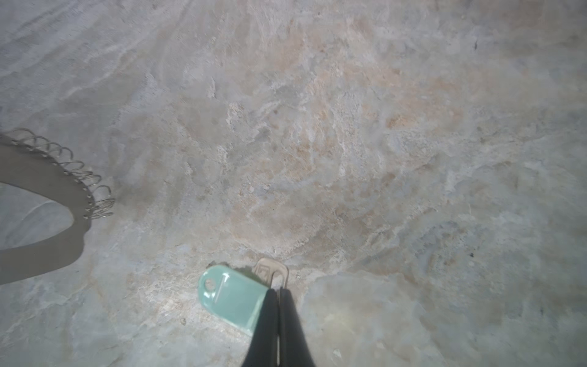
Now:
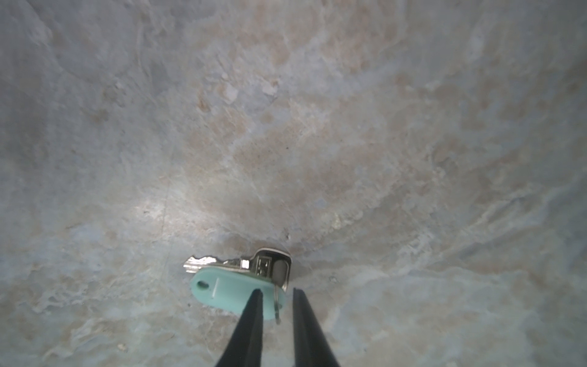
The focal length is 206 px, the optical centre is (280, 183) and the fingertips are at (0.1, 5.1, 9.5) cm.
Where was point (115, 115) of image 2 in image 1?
[207, 197]
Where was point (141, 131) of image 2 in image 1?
[216, 203]
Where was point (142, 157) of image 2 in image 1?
[214, 214]
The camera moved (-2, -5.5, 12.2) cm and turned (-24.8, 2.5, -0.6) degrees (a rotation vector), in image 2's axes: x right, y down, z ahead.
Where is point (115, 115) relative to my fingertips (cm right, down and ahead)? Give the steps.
Match in image 1: (207, 197)
Lens distortion: small
Corrected for the turn = (207, 197) rotated by (24.8, -2.5, 0.6) degrees = (191, 103)
Parallax in x = 191 - 115 = 76 px
Pixels from centre = 191 - 280 = -89 px
Depth = (focal length * move right - pixels from centre * move ahead) / parallax = (206 * (-2) - (-89) * 12.2) / 76 = (-412 - (-1085.8)) / 76 = 673.8 / 76 = 8.9 cm
Right of the camera: about -7.2 cm
Down from the camera: about -2.8 cm
From the fingertips = (right, down, depth) - fingertips = (-7.2, -2.8, 8.9) - (0.1, 5.1, 9.5) = (-7.3, -7.9, -0.6) cm
If I closed now, would that point be between the fingertips? no
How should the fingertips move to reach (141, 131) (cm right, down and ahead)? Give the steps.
Match in image 1: (216, 203)
Lens distortion: small
Corrected for the turn = (216, 203) rotated by (24.8, -2.5, 0.6) degrees = (202, 110)
Parallax in x = 202 - 141 = 61 px
Pixels from centre = 202 - 280 = -78 px
Depth = (focal length * move right - pixels from centre * move ahead) / parallax = (206 * (-2) - (-78) * 12.2) / 61 = (-412 - (-951.6)) / 61 = 539.6 / 61 = 8.8 cm
Right of the camera = (x - centre x) * depth / focal length = (141 - 280) * 8.8 / 206 = -5.9 cm
Down from the camera = (y - centre y) * depth / focal length = (131 - 183) * 8.8 / 206 = -2.2 cm
From the fingertips = (right, down, depth) - fingertips = (-5.9, -2.2, 8.8) - (0.1, 5.1, 9.5) = (-6.0, -7.3, -0.7) cm
If I closed now, would that point be between the fingertips? no
